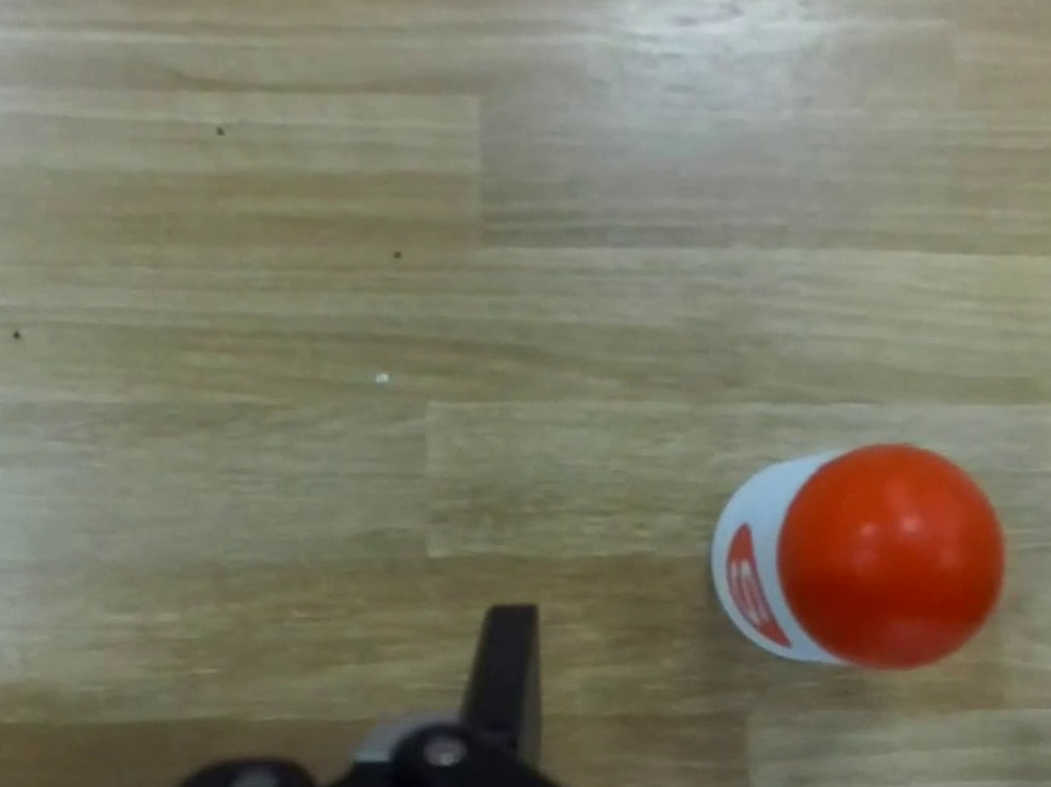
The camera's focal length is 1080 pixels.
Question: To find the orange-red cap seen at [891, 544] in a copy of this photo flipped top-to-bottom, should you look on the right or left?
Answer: Right

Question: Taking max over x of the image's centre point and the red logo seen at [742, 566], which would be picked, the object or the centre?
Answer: The object

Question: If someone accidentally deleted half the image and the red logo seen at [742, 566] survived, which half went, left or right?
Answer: Left

